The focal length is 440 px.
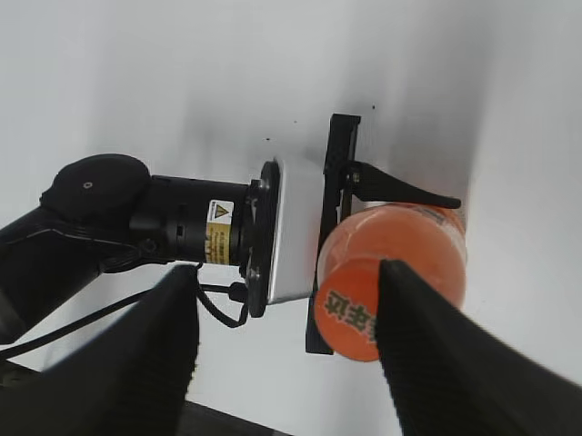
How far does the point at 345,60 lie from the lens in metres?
0.373

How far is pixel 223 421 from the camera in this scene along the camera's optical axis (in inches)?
17.09

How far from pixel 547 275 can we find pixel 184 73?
35.5 cm

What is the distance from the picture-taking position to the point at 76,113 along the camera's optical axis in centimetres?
47.8

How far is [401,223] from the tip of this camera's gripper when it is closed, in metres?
0.077

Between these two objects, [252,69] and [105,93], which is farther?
[105,93]

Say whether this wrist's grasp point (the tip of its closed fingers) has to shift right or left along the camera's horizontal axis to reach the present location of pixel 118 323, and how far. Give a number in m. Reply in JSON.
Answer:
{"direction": "left", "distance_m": 0.033}

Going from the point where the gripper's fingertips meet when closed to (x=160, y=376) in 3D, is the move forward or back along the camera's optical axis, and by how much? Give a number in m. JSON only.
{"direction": "back", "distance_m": 0.033}

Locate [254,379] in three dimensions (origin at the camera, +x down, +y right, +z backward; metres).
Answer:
(0.168, -0.037, -0.423)

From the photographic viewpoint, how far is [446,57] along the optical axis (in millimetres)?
345

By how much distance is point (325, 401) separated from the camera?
400 millimetres

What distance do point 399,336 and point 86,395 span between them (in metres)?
0.064

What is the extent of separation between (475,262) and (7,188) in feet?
1.667

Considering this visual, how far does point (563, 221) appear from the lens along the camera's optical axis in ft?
1.065

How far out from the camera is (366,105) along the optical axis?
1.212ft

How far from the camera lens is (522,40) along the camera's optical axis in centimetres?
32.5

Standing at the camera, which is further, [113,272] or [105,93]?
[105,93]

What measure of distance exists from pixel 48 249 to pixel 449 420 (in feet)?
0.739

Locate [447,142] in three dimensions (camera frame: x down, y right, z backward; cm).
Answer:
(-4.7, 12.0, -34.9)

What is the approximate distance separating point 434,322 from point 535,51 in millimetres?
307

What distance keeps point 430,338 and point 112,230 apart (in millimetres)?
214

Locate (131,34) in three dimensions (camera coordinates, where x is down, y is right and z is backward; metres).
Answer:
(-0.166, -0.160, -0.446)

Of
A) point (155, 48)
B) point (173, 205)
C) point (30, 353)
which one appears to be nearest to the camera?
point (173, 205)

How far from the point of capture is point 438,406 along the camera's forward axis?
7.8cm

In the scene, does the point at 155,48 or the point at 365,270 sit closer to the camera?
the point at 365,270

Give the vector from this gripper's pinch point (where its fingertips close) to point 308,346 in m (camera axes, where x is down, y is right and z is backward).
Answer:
(0.072, 0.012, -0.180)

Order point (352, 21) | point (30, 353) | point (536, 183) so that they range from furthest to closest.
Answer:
point (30, 353), point (352, 21), point (536, 183)
